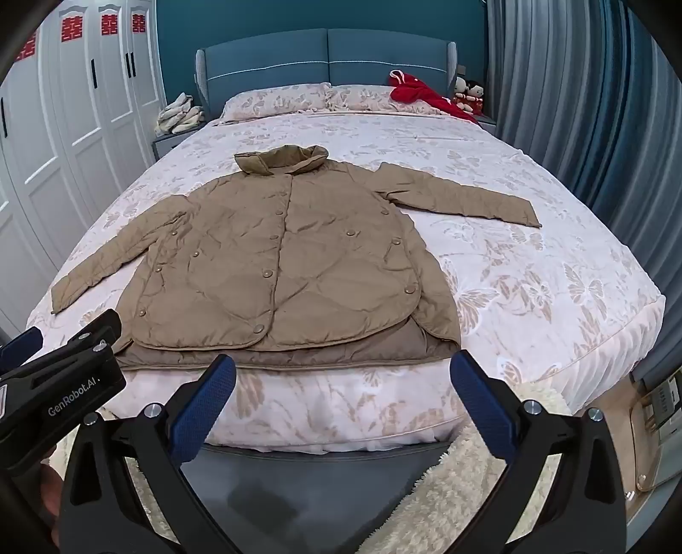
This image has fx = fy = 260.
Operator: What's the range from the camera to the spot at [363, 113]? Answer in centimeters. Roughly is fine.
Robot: About 127 centimeters.
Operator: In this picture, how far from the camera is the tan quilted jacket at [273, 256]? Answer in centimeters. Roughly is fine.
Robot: About 36 centimeters.
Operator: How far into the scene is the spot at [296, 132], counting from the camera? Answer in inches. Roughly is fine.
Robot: About 39 inches.
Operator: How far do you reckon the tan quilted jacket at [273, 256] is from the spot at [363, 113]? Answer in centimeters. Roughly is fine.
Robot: About 130 centimeters.
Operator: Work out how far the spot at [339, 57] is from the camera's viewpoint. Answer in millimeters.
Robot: About 1358 millimeters.
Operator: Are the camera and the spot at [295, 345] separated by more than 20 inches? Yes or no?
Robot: No.
